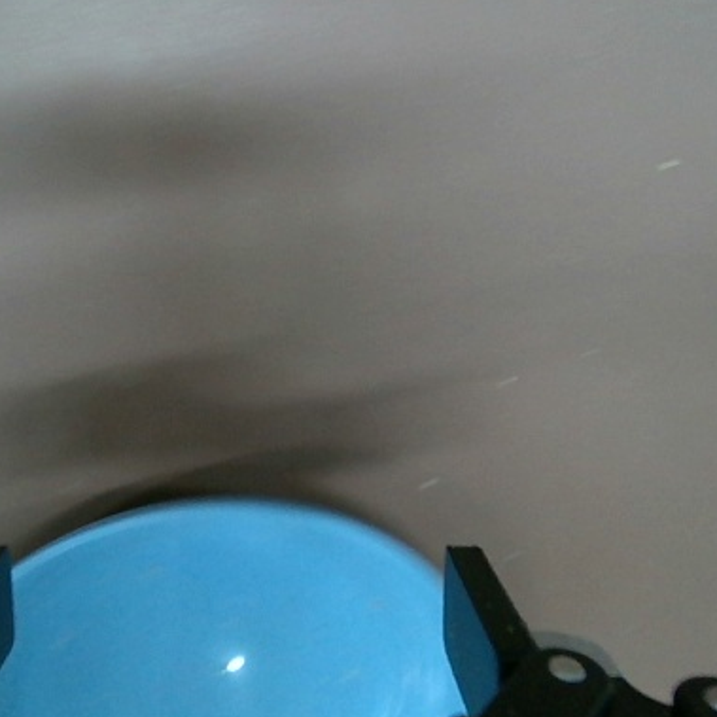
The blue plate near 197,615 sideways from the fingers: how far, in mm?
17 millimetres left
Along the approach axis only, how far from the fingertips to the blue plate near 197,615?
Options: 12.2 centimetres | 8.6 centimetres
8.6 centimetres
